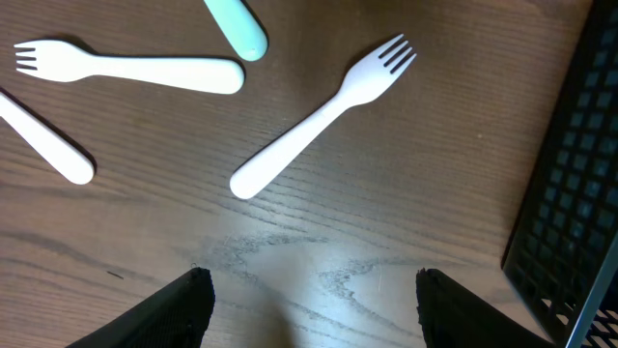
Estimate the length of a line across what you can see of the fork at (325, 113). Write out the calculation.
Real size ≈ 15.9 cm
Endpoints: (233, 191), (407, 46)
Apparent size = √((407 − 233)² + (191 − 46)²) = 226 px
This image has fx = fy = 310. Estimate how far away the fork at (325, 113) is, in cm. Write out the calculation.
Depth = focal length × real size ÷ apparent size = 310 × 15.9 ÷ 226 = 21.8 cm
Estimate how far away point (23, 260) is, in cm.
25.7
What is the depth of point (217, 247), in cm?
24.8
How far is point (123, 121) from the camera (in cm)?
22.6
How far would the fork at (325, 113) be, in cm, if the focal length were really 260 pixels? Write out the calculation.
Depth = focal length × real size ÷ apparent size = 260 × 15.9 ÷ 226 = 18.3 cm
